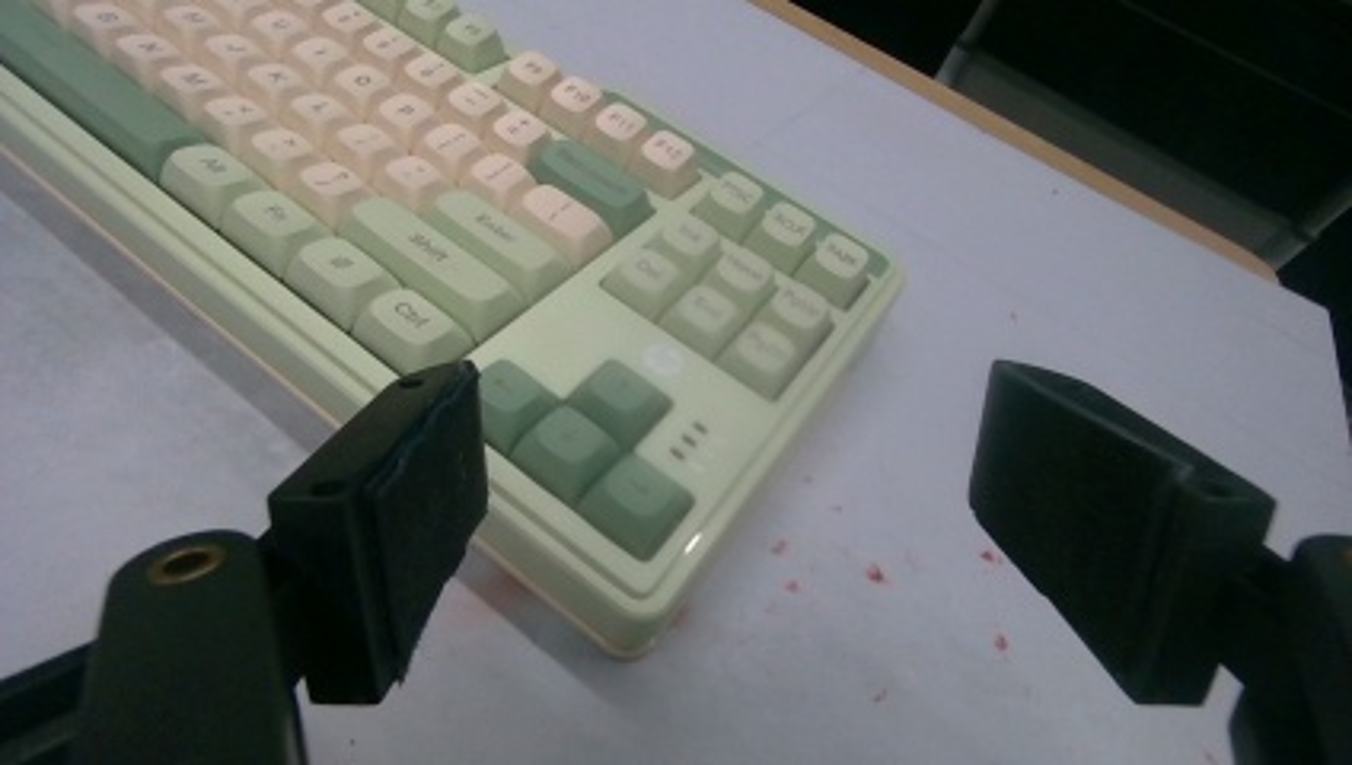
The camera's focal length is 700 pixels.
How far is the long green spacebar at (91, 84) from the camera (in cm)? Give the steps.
Real size ≈ 1.7 cm
Opposite edges: (70, 114), (106, 65)
Size in pixels = √((106 - 70)² + (114 - 65)²) = 61 px
Distance from the camera = focal length × real size / size in pixels = 700 × 1.7 / 61 = 19.5 cm
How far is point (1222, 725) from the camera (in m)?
0.186
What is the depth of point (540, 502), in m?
0.147
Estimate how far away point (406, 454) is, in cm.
7.5
